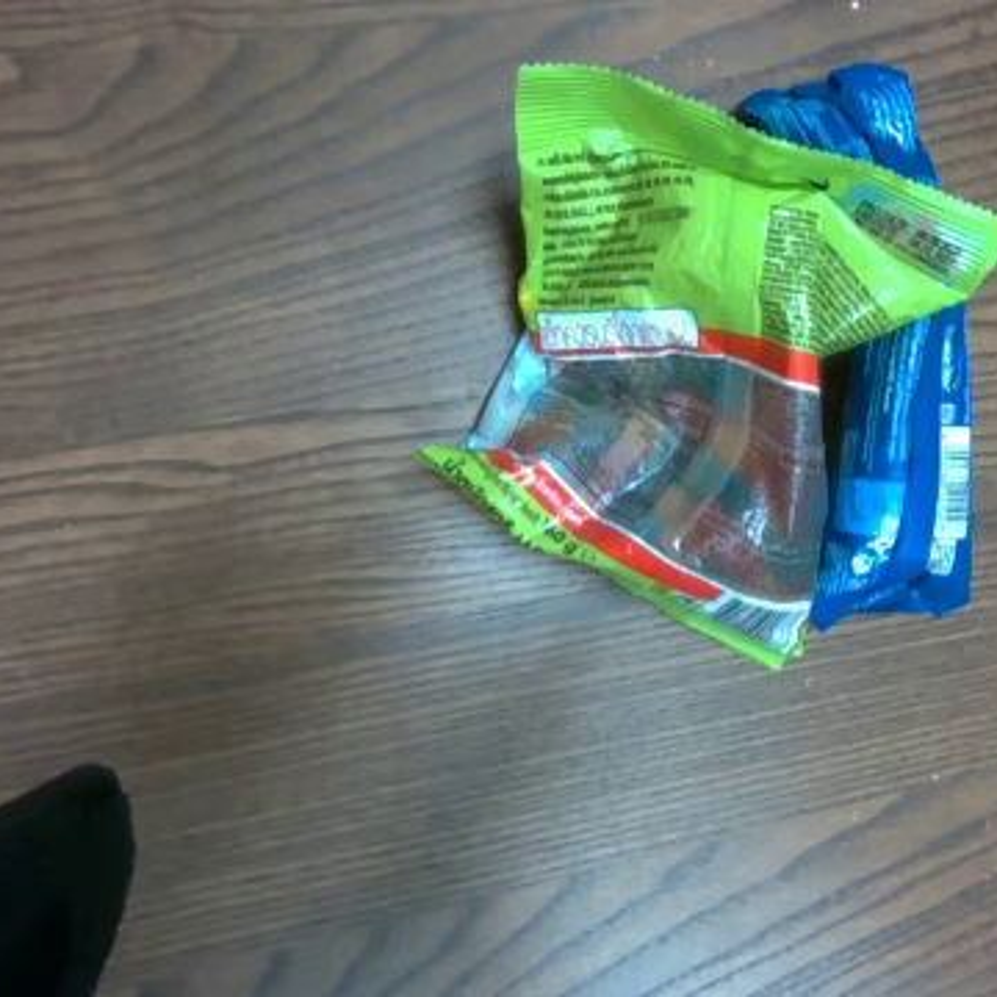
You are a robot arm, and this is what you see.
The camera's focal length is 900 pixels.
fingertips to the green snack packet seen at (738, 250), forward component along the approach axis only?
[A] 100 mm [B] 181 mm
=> [B]
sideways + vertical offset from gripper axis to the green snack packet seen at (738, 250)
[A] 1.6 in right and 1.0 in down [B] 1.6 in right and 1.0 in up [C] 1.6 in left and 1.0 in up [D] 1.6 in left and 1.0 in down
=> [B]
